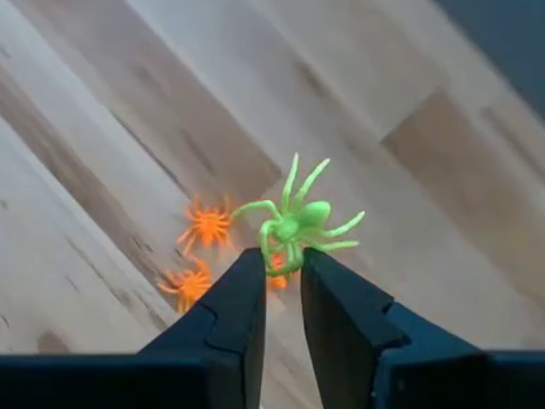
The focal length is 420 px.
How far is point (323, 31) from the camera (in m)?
0.20
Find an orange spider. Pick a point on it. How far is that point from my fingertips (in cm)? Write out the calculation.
Where the fingertips would meet: pixel (287, 265), depth ≈ 10.9 cm
Orange spider: pixel (192, 283), depth ≈ 21.4 cm
Forward = object depth − fingertip depth = 21.4 − 10.9 = 10.5 cm
Right of the fingertips ≈ -3.8 cm
Down from the fingertips ≈ 2.7 cm
Total distance = √(forward² + right² + down²) = √(10.5² + (-3.8)² + 2.7²) = 11.5 cm
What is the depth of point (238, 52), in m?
0.21
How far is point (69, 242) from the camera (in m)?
0.22
